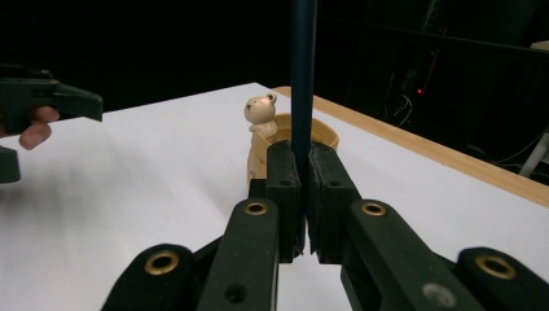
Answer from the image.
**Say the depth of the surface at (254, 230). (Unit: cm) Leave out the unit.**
6.2

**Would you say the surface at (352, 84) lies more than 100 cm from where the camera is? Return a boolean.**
true

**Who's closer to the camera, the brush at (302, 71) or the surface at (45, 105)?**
brush at (302, 71)

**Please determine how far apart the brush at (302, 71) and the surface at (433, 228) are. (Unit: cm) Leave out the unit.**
24.1

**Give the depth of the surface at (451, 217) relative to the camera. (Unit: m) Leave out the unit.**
0.273

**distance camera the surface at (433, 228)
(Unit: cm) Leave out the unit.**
25.8

